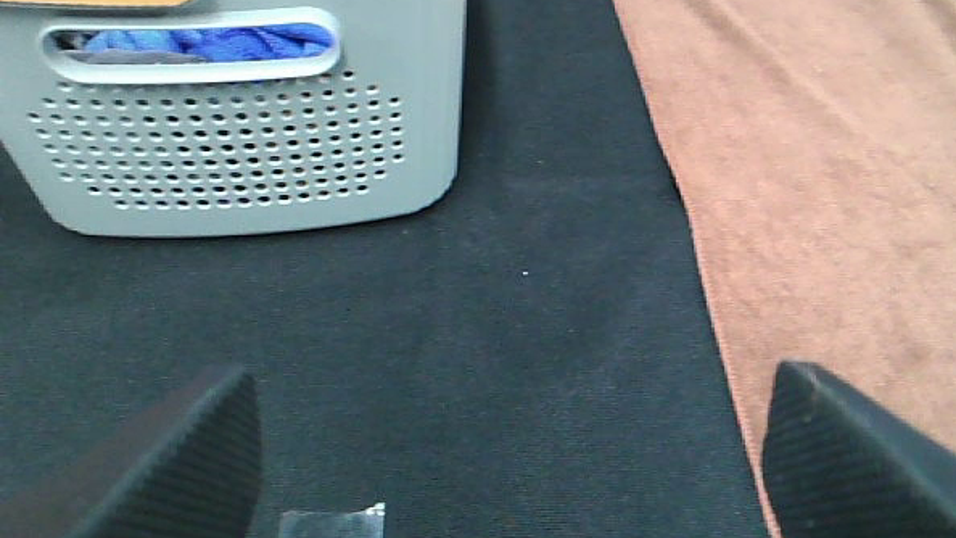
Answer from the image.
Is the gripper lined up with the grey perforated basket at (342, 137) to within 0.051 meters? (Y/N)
N
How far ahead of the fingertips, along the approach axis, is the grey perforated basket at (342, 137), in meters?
Roughly 0.285 meters
